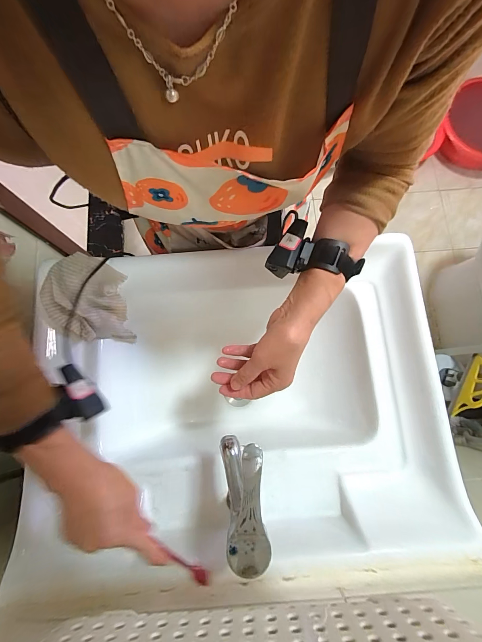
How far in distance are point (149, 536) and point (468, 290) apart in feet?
4.874

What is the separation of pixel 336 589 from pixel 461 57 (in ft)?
1.708

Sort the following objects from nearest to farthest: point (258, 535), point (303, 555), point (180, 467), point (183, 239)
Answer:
point (258, 535) → point (303, 555) → point (180, 467) → point (183, 239)

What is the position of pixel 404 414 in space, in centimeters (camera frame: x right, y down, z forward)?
(25.9, 14.8, 47.5)

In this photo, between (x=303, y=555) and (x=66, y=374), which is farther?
(x=303, y=555)

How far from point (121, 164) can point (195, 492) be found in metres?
0.448

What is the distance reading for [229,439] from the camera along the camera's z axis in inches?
15.34

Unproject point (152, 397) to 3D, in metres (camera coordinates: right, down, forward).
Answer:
(-0.170, 0.146, 0.566)

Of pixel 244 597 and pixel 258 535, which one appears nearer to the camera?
pixel 258 535

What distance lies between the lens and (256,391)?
1.202 ft

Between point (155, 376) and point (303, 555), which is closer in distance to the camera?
point (303, 555)

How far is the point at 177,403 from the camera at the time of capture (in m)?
0.588

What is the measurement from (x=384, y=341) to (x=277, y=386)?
25.9cm

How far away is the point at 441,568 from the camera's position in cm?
37.5

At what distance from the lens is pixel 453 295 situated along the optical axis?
1340 millimetres

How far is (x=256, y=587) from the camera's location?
36.6 centimetres

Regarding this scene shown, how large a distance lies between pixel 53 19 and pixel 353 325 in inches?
20.28

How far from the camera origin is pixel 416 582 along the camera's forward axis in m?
0.364

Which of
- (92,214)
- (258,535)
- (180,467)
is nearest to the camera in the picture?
(258,535)

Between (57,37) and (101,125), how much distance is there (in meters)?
0.046

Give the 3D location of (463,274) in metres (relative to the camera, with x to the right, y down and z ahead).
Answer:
(0.993, -0.210, 1.325)

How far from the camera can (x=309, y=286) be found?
328 millimetres

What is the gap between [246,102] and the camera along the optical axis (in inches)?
7.14
